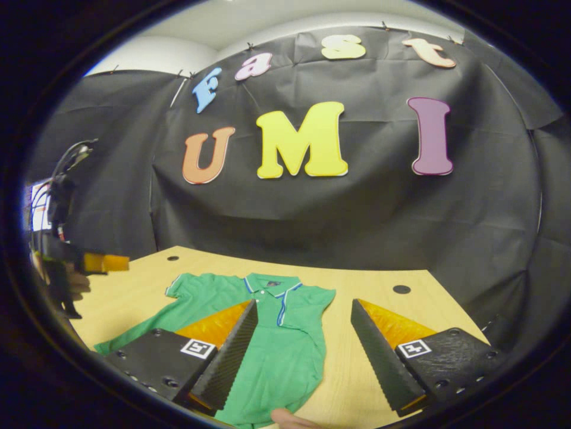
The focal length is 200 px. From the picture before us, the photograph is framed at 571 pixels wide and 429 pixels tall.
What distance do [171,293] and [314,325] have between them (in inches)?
15.86

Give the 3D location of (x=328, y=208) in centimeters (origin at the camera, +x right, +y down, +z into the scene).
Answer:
(14.5, -2.4, 62.8)

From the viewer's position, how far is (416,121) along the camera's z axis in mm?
426

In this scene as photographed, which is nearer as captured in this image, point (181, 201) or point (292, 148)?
point (292, 148)

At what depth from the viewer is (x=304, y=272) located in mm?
614

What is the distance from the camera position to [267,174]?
706 millimetres

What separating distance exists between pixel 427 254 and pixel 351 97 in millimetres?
686

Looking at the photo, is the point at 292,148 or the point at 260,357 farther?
the point at 292,148

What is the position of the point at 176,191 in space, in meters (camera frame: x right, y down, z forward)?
(-0.571, -0.138, 0.868)

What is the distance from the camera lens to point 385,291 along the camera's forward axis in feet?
1.44

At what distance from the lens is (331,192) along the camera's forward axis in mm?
610

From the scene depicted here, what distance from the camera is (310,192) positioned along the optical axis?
2.110 feet

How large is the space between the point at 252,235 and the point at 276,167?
0.32m

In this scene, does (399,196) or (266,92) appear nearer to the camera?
(399,196)

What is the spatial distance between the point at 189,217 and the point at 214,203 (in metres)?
0.21

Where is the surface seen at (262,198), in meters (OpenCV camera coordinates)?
(-0.091, -0.069, 0.723)

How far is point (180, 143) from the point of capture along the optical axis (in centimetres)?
84.7

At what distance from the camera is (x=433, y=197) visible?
1.540 feet

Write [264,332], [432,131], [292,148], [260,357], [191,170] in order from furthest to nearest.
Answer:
[191,170] → [292,148] → [432,131] → [264,332] → [260,357]

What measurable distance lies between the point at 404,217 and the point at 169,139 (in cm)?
121.7

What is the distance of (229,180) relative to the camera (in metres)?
0.77

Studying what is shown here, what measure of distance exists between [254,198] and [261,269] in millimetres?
304

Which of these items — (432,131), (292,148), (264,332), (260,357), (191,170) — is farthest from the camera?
(191,170)
